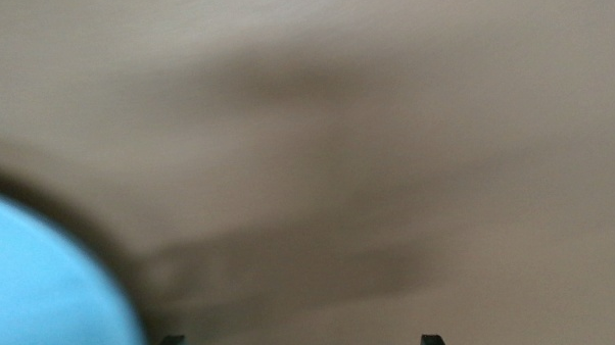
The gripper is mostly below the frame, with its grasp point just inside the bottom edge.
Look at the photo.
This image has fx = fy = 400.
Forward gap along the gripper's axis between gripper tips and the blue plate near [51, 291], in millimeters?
34
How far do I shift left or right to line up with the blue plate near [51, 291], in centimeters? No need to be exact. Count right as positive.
-13
